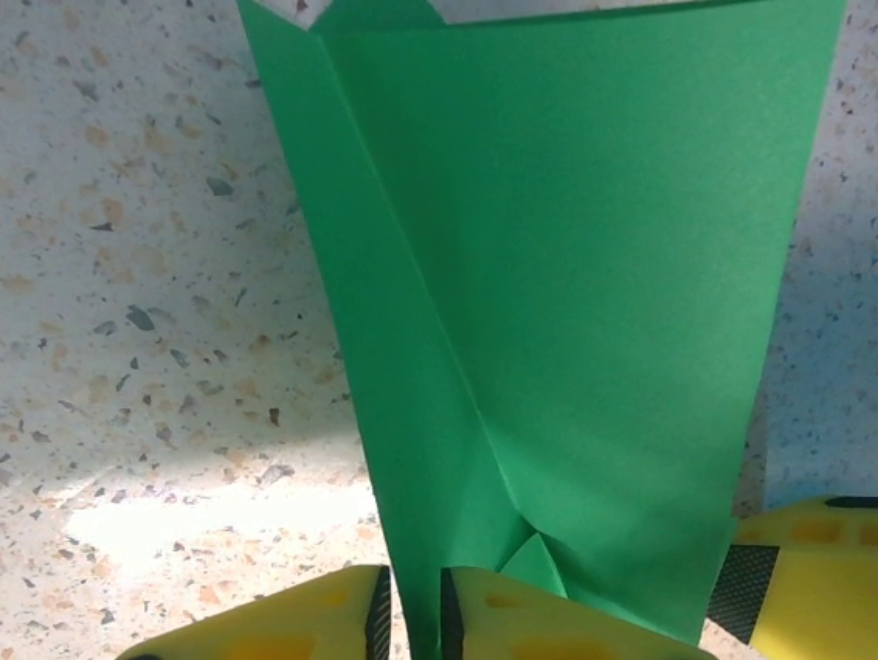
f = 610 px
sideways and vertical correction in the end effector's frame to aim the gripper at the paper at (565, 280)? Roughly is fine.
2 cm right, then 4 cm up
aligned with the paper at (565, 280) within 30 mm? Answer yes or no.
No
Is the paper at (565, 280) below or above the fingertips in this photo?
Above
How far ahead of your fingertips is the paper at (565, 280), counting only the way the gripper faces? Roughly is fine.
3 cm
